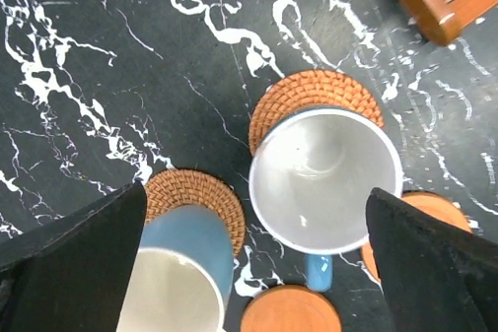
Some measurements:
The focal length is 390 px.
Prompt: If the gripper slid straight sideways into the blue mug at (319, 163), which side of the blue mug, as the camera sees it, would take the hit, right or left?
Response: left

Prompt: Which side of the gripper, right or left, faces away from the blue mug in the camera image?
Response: left

